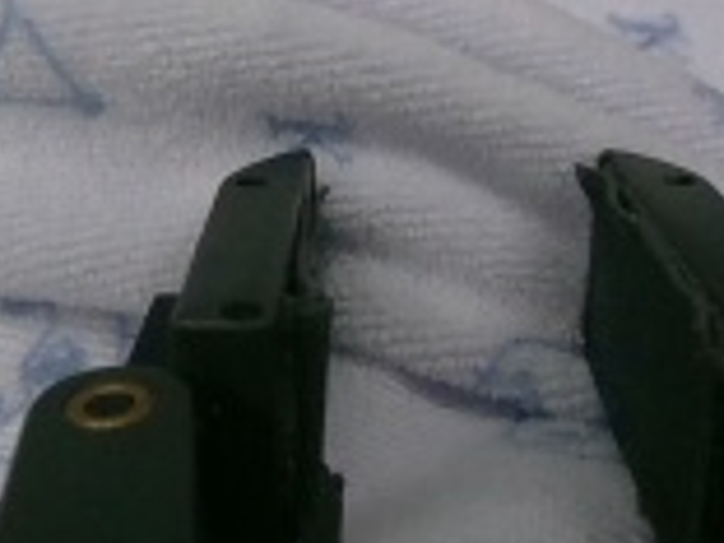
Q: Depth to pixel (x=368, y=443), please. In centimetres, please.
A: The distance between the lens and pixel (x=368, y=443) is 11.8 centimetres.
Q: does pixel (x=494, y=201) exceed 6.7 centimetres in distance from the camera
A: Yes
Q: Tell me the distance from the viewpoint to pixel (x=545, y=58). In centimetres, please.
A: From the viewpoint of this photo, pixel (x=545, y=58) is 13.2 centimetres away.
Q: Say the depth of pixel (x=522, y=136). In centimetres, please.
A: The range from the camera to pixel (x=522, y=136) is 12.4 centimetres.
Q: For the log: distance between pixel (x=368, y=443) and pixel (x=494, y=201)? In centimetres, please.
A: Measured in 3D, the distance from pixel (x=368, y=443) to pixel (x=494, y=201) is 3.5 centimetres.
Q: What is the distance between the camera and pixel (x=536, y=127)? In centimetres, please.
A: The z-distance from the camera to pixel (x=536, y=127) is 12.5 centimetres.
